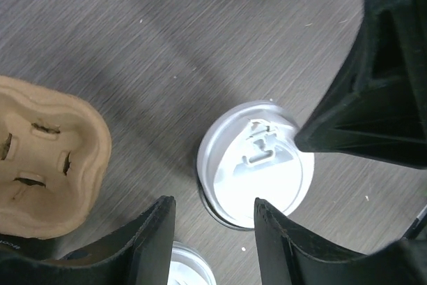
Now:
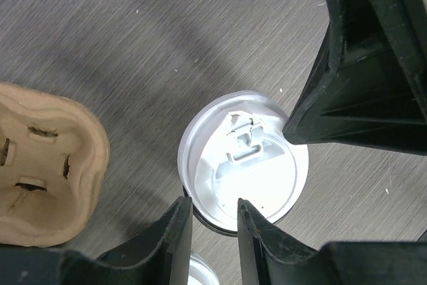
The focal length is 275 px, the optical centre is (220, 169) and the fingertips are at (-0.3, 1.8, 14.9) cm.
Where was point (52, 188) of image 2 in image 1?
[51, 184]
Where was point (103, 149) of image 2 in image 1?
[107, 146]
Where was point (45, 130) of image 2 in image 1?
[48, 126]
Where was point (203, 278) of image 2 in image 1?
[199, 270]
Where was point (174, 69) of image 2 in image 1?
[173, 76]
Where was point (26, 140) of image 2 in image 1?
[29, 135]
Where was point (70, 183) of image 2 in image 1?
[70, 179]
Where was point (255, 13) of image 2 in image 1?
[250, 29]
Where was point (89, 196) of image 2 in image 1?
[91, 190]
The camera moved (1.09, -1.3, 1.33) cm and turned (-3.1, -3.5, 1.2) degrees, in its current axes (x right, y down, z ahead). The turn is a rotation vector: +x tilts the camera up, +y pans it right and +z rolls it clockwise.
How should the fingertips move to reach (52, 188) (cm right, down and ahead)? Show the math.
In image 1: (51, 184)
Lens distortion: small
Corrected for the turn = (51, 184) rotated by (3.1, 3.5, -1.2) degrees = (74, 172)
Disparity in x = 74 − 52 = 22 px
Pixels from centre = 74 − 220 = -146 px
Depth = (focal length × move right − pixels from centre × move ahead) / disparity = (275 × 1.09 − (-146) × 1.33) / 22 = (299.75 − (-194.18)) / 22 = 493.93 / 22 = 22.5 cm
Right of the camera ≈ -13.9 cm
Down from the camera ≈ 1.6 cm
Offset = (right, down, depth) − fingertips = (-13.9, 1.6, 22.5) − (-0.3, 1.8, 14.9) = (-13.6, -0.2, 7.6) cm
Between the fingers? no
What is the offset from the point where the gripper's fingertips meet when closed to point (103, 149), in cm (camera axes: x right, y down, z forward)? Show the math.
In image 1: (107, 146)
Lens distortion: small
Corrected for the turn = (107, 146) rotated by (3.1, 3.5, -1.2) degrees = (125, 134)
Disparity in x = 125 − 103 = 22 px
Pixels from centre = 125 − 220 = -95 px
Depth = (focal length × move right − pixels from centre × move ahead) / disparity = (275 × 1.09 − (-95) × 1.33) / 22 = (299.75 − (-126.35)) / 22 = 426.1 / 22 = 19.4 cm
Right of the camera = (x − centre x) × depth / focal length = (103 − 220) × 19.4 / 275 = -8.3 cm
Down from the camera = (y − centre y) × depth / focal length = (149 − 169) × 19.4 / 275 = -1.4 cm
Offset = (right, down, depth) − fingertips = (-8.3, -1.4, 19.4) − (-0.3, 1.8, 14.9) = (-8.0, -3.2, 4.5) cm
Between the fingers? no
